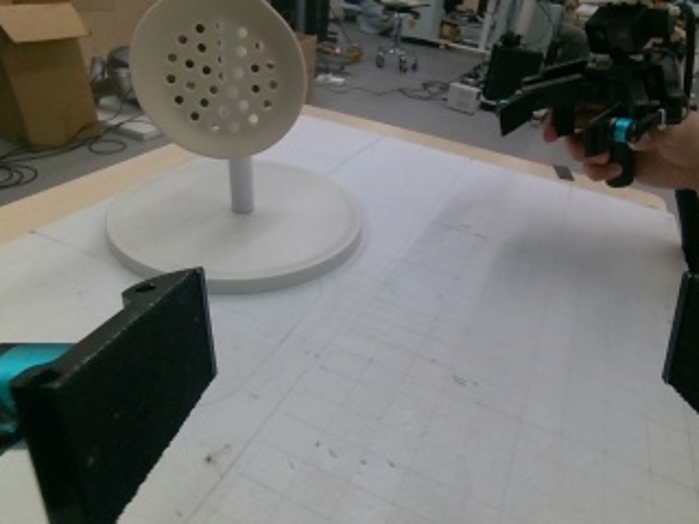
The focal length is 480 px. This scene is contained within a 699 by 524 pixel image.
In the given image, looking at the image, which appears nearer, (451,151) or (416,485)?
(416,485)

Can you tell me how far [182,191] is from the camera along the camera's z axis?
0.437 m

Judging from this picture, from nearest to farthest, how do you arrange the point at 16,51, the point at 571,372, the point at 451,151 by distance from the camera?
the point at 571,372
the point at 451,151
the point at 16,51

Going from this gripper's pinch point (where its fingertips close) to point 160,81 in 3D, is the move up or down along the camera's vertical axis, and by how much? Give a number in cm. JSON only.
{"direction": "up", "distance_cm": 11.6}

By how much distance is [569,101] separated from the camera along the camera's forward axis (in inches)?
14.43

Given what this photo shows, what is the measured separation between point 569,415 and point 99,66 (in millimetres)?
2748

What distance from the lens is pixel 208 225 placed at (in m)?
0.392

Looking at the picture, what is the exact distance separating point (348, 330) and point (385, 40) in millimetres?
4344

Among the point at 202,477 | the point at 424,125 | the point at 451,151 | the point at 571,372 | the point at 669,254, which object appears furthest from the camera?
the point at 424,125

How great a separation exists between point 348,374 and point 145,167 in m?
0.378

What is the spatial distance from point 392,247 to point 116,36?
2802 millimetres

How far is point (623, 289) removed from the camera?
38.6cm

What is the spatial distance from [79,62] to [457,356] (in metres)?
2.157

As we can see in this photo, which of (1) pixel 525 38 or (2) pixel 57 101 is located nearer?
(2) pixel 57 101

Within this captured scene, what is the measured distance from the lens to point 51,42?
1840 mm

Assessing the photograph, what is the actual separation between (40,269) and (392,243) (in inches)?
10.34

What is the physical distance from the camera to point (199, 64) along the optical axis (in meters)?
0.298

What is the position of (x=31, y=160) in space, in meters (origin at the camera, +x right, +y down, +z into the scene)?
(-1.193, -0.384, 1.892)

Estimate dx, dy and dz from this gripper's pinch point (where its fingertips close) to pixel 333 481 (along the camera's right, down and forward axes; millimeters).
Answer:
(-27, 99, 118)

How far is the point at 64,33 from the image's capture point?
1.797 metres

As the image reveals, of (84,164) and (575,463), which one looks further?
(84,164)

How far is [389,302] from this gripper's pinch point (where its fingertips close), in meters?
0.236

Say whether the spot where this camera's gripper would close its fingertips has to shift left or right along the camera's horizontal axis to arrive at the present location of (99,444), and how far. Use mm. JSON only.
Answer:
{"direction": "left", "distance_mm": 52}

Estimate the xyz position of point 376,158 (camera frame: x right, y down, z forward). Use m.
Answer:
(0.035, -0.126, 0.578)

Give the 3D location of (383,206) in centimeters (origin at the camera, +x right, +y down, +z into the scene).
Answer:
(3.5, -5.6, 47.3)

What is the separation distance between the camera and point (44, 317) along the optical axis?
31.0cm

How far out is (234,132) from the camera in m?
0.320
